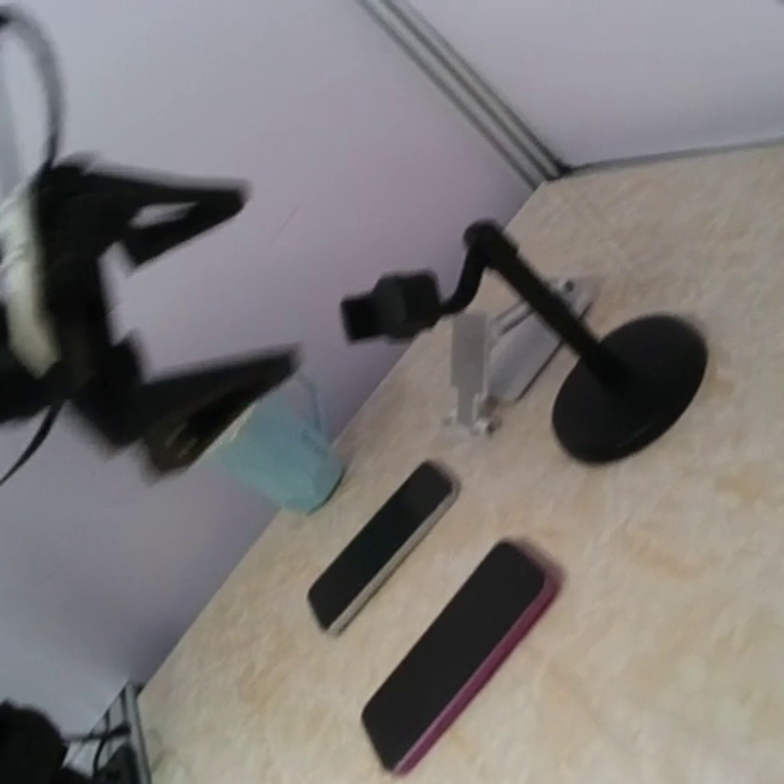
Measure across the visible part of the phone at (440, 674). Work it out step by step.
Actual span ≈ 15.0 cm
Endpoints: (377, 753), (539, 554)
Span in the image = √((539 − 377)² + (753 − 554)²) = 257 px
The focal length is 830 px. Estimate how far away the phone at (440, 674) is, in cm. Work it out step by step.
Distance from the camera = focal length × actual span ÷ span in the image = 830 × 15.0 ÷ 257 = 48.4 cm
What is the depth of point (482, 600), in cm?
48.5
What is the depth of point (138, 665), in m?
0.832
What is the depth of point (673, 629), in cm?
38.1
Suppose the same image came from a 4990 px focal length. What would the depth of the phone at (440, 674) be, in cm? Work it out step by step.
Distance from the camera = focal length × actual span ÷ span in the image = 4990 × 15.0 ÷ 257 = 291.2 cm
